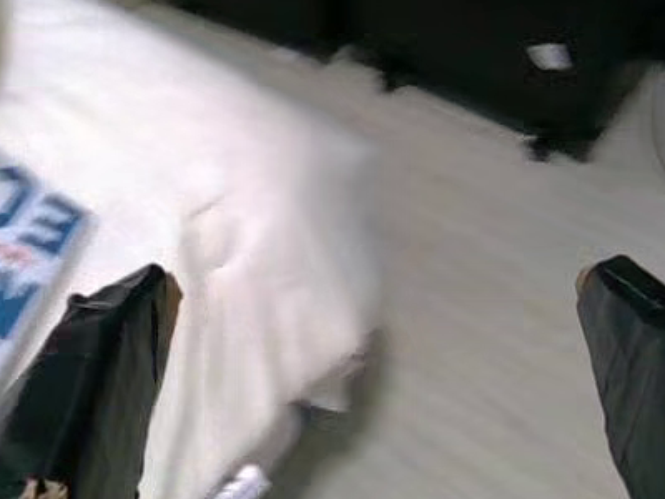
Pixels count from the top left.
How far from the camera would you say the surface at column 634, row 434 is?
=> 90 millimetres
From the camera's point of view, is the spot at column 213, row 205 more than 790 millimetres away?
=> no
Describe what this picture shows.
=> A blurry view between two dark gripper fingers shows white fabric with a blue printed design at the left, a pale floor, and a dark object at the top.
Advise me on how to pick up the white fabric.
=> Pinch a loose fold near its edge and lift slowly so that it doesn't snag or drag.
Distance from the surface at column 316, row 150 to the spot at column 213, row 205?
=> 108 millimetres
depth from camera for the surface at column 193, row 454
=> 421 millimetres
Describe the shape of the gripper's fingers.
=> They are long and blocky, narrowing towards their tips.
